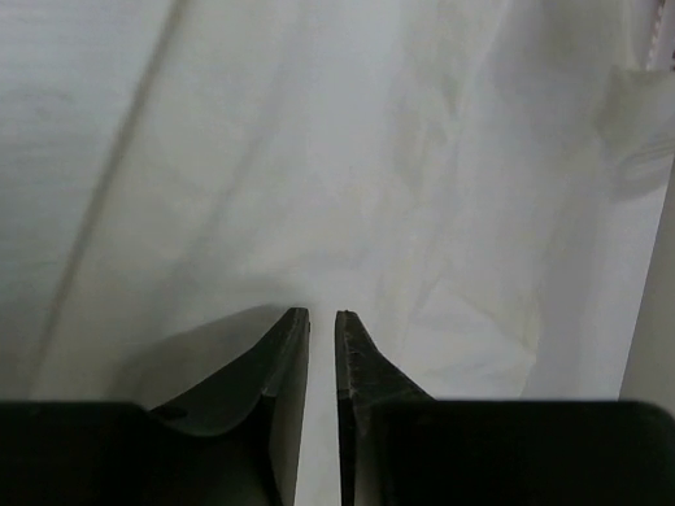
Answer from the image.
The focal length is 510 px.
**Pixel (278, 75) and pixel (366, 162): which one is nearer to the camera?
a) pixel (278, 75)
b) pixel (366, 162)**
a

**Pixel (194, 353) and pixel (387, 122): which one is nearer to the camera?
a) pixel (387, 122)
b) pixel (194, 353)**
b

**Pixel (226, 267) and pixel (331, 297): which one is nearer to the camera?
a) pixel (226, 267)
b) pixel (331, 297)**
a

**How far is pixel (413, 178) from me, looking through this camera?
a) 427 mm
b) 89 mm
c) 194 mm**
c

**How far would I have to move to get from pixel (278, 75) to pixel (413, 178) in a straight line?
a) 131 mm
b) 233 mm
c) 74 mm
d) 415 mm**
c

